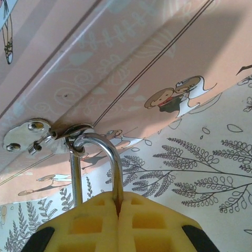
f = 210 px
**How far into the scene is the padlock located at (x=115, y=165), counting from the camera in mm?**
83 millimetres.

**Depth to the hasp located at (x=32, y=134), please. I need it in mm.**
75 millimetres.

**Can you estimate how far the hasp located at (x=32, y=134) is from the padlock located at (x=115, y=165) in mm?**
34 millimetres.

